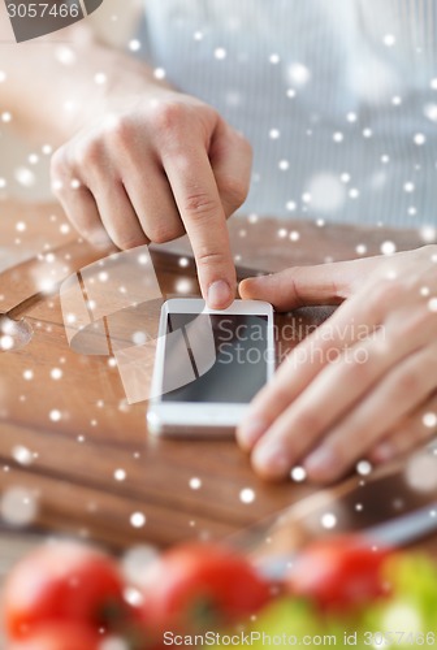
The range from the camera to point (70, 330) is 72.2 centimetres.
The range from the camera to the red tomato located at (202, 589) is 54.1 centimetres.
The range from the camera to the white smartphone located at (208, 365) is 67.4 centimetres.
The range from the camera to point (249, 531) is 58.3 centimetres.
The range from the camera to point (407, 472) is 61.5 centimetres.
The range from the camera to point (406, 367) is 65.4 centimetres.
